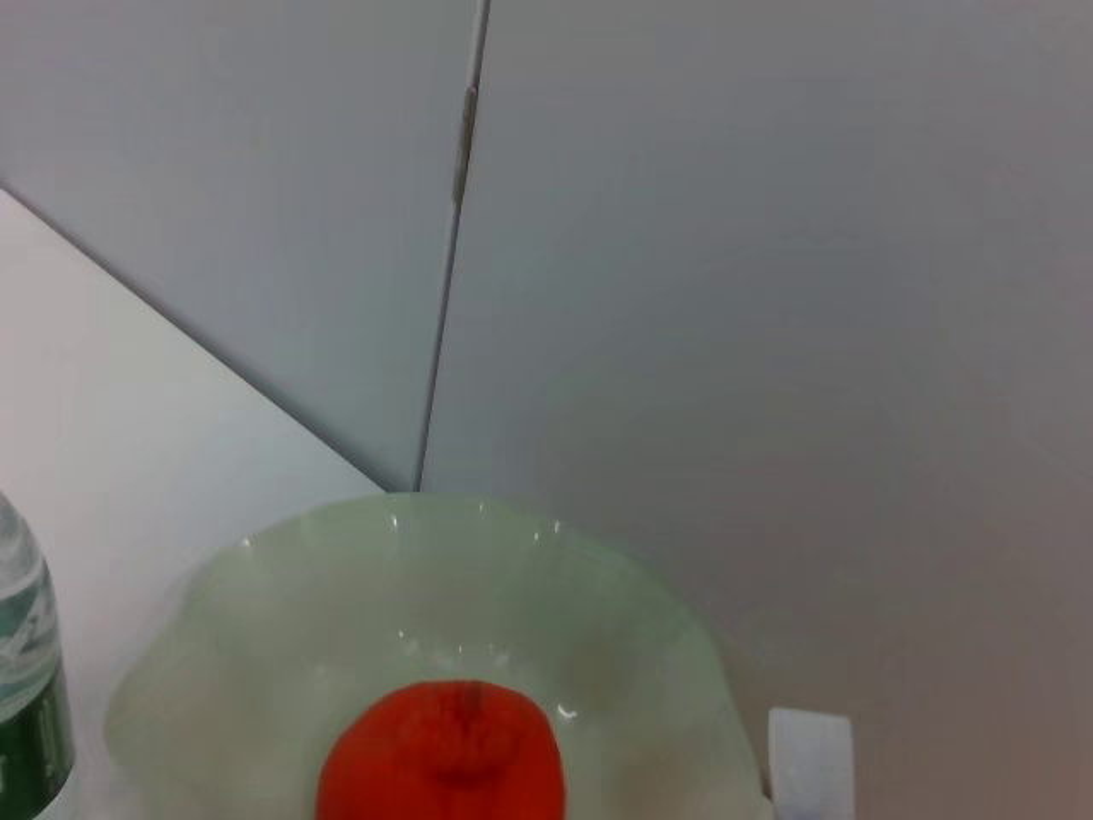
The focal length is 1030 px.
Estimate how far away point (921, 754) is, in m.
0.378
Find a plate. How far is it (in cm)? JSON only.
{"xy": [224, 617], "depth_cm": 38.3}
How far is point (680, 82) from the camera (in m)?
0.339
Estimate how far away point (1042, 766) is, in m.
0.346
